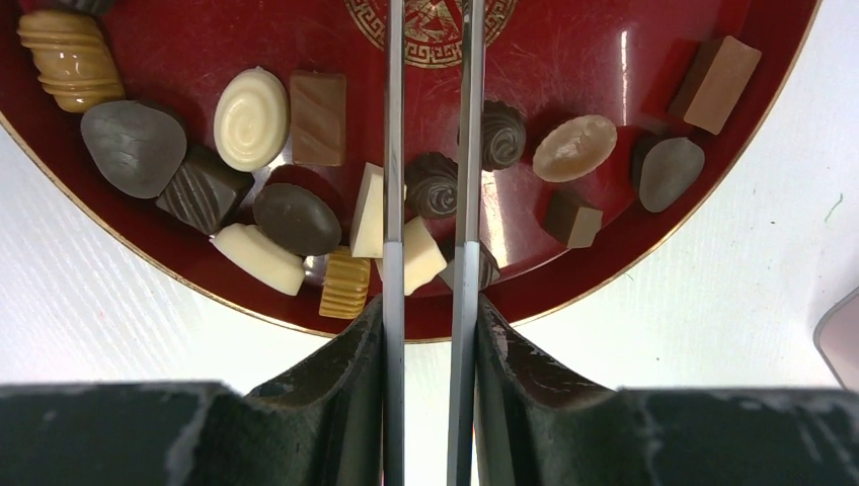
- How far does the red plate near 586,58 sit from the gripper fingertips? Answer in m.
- It measures 0.123 m.
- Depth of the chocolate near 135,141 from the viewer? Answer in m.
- I'd say 0.151 m.
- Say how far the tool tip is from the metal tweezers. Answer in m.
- Close to 0.046 m.
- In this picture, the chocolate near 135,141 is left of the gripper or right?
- Easy: left.
